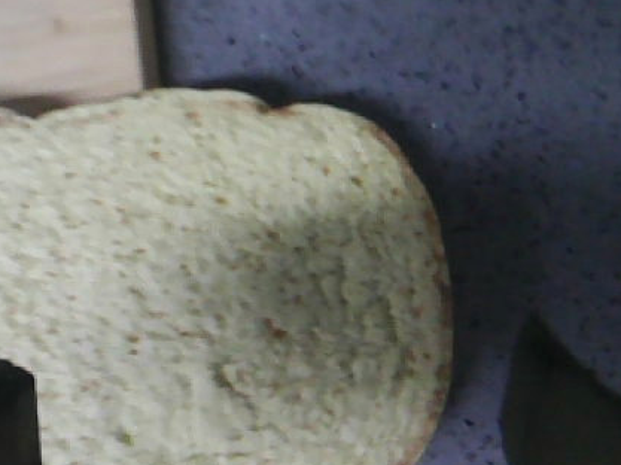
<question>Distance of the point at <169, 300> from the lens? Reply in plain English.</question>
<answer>Measured from the camera, the point at <169, 300> is 184 millimetres away.</answer>
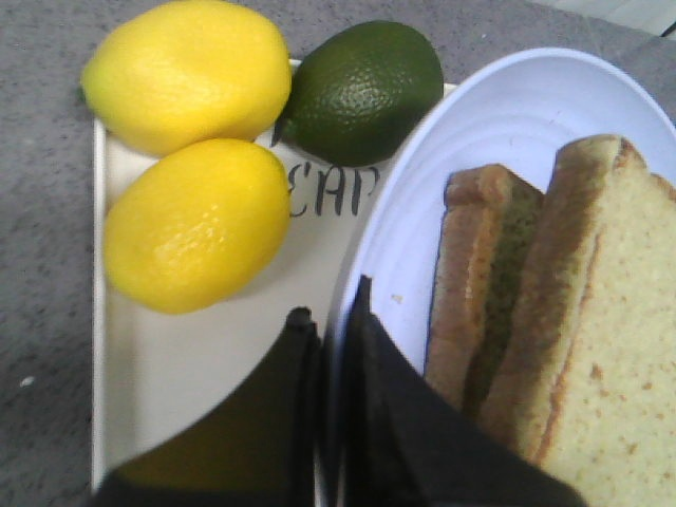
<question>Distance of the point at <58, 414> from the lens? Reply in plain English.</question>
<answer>Measured from the camera, the point at <58, 414> is 191 millimetres away.</answer>
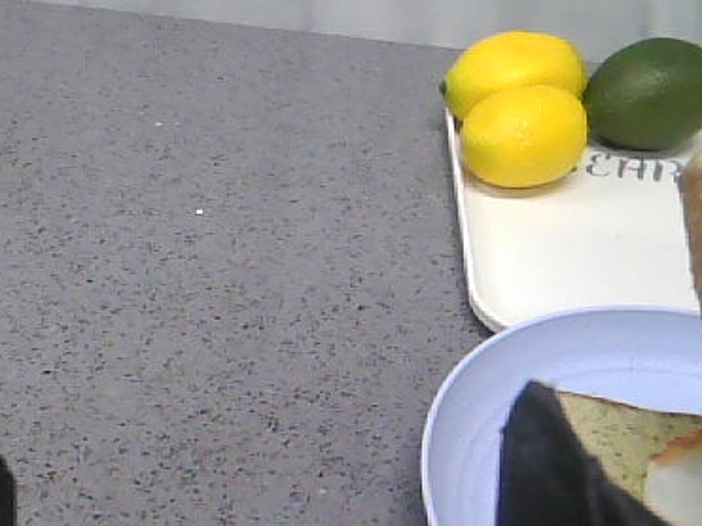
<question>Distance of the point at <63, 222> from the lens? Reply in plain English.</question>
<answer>Measured from the camera, the point at <63, 222> is 467 millimetres away.</answer>
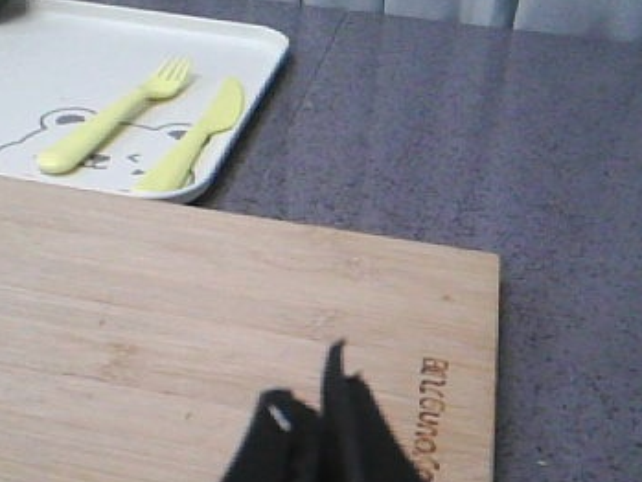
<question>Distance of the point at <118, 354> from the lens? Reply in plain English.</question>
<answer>Measured from the camera, the point at <118, 354> is 350 millimetres away.</answer>
